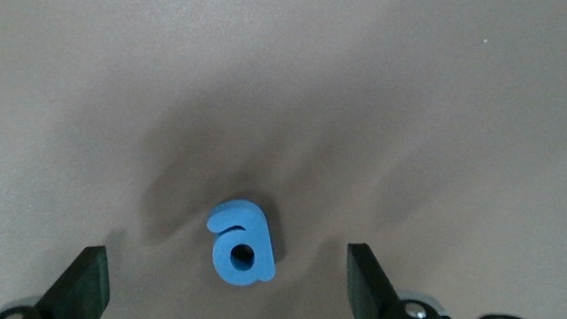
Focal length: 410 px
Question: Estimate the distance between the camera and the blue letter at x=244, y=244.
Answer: Roughly 6.6 inches

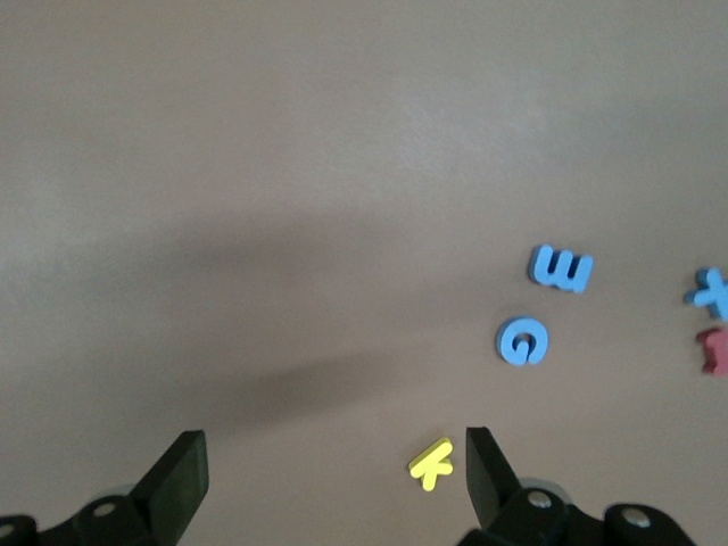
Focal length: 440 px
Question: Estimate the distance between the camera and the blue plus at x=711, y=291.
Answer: Roughly 11.3 inches

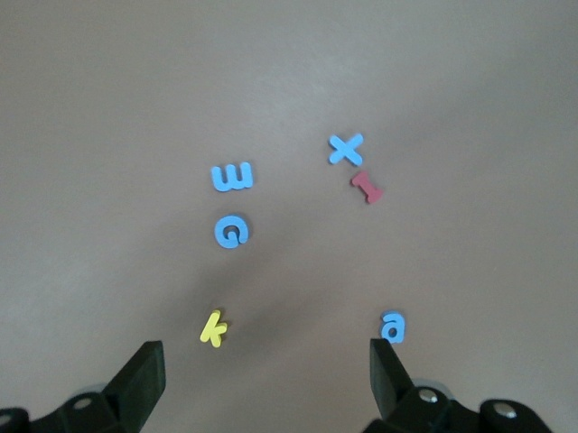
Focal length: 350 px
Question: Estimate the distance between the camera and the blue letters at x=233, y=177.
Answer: Roughly 12.9 inches

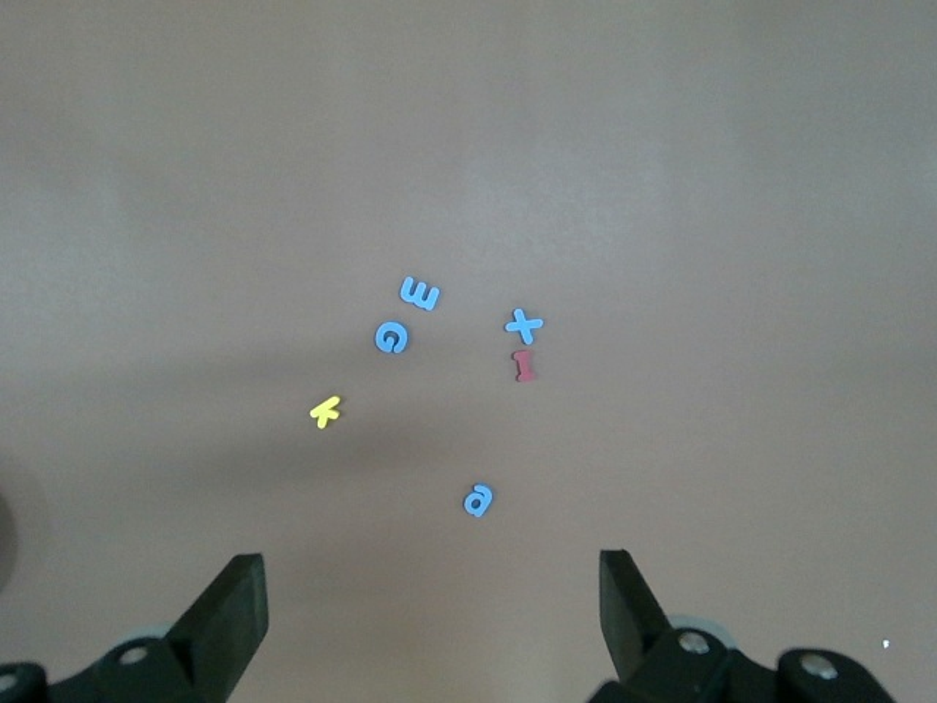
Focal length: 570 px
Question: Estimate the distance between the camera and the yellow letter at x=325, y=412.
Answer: Roughly 22.9 inches

